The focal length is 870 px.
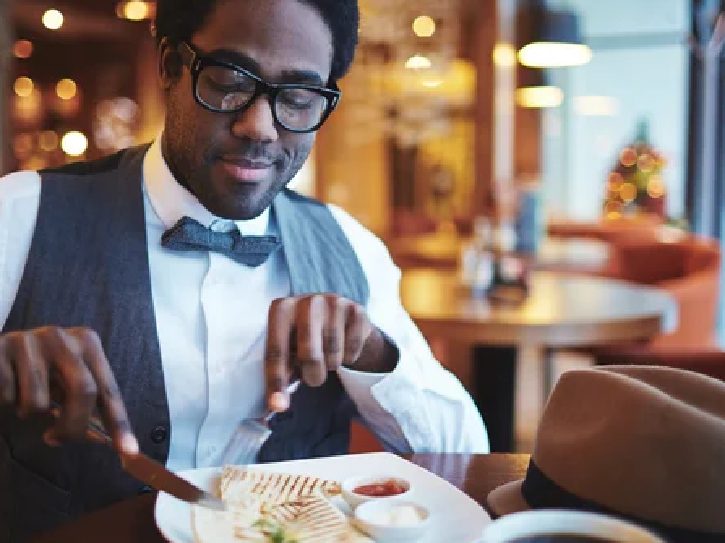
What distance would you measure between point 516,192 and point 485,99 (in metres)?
2.26

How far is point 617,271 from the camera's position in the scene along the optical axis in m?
5.89

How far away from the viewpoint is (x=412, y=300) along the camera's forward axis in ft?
9.90

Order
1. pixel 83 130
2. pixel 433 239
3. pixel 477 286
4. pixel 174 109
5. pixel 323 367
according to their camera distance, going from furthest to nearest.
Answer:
pixel 83 130, pixel 433 239, pixel 477 286, pixel 174 109, pixel 323 367

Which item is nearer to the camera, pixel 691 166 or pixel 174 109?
pixel 174 109

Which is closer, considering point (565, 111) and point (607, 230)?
point (607, 230)

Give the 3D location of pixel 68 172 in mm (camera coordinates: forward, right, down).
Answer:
(1485, -506, -170)

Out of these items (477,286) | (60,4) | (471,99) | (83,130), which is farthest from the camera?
(83,130)

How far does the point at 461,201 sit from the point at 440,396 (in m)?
5.90

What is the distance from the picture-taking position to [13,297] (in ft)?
4.44

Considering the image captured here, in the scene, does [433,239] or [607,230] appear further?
[607,230]

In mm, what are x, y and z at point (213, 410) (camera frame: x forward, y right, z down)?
(1403, -240, 224)

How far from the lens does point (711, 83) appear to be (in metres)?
9.09

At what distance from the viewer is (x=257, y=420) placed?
4.17 ft

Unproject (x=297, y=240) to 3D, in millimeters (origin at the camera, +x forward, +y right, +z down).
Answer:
(1601, -119, -57)

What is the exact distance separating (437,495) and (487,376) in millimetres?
2433

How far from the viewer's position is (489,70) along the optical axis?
7.01 m

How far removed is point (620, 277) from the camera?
224 inches

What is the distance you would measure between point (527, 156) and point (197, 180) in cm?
825

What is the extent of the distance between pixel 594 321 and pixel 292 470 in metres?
1.78

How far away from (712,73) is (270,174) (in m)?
8.70

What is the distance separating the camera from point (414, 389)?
4.81 feet

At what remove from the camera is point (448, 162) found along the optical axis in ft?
23.8
